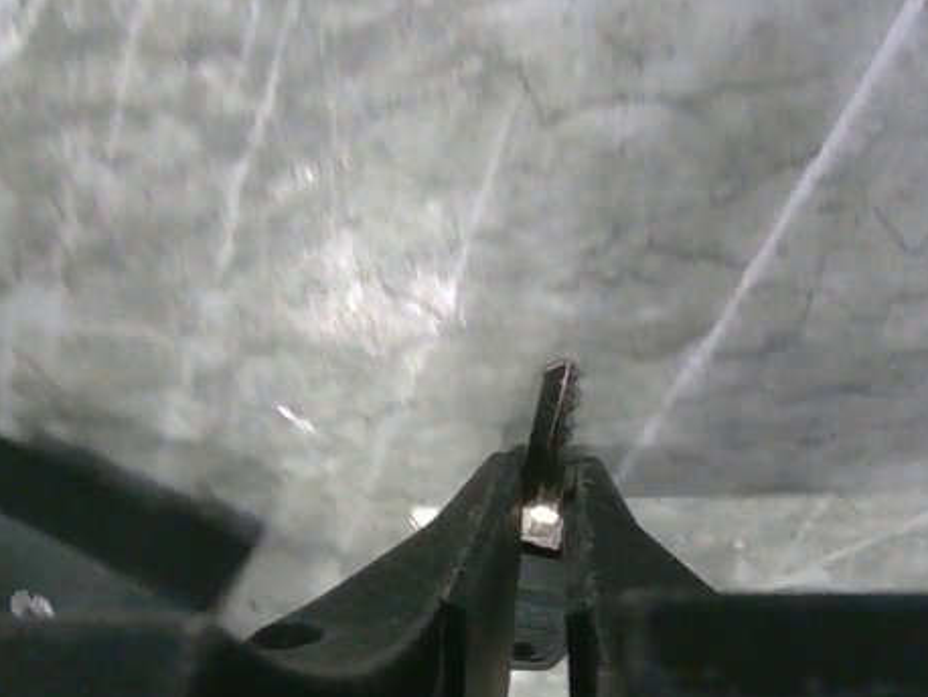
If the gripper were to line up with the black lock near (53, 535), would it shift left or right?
left
